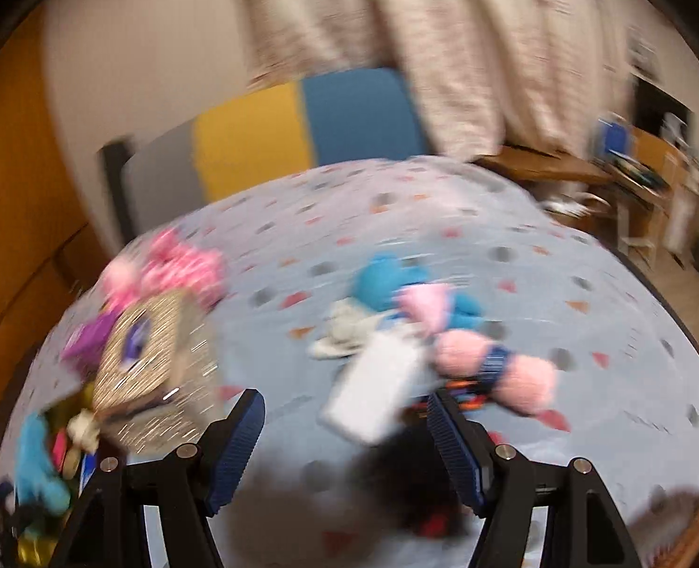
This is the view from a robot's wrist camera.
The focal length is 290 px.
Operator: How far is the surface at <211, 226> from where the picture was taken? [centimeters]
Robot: around 65.2 cm
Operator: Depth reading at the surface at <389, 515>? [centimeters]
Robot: around 17.0 cm
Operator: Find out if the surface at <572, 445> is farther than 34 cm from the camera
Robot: no
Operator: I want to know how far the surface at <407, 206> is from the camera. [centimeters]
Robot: around 50.5 cm
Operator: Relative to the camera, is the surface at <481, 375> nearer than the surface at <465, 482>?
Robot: no
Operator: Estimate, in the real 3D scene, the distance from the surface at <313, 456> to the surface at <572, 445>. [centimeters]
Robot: around 24.5 cm
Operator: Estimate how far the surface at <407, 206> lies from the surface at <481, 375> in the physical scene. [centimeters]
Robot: around 34.9 cm
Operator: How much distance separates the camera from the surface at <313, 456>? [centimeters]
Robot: around 22.3 cm
